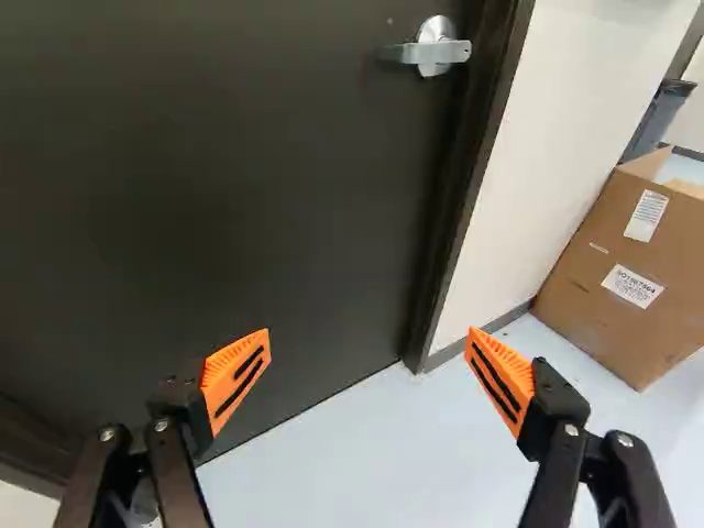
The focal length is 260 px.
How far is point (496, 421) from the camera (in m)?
0.902
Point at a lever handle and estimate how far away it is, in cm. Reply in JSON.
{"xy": [430, 50], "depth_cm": 36.5}
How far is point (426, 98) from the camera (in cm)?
47.5
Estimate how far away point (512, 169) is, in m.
0.600
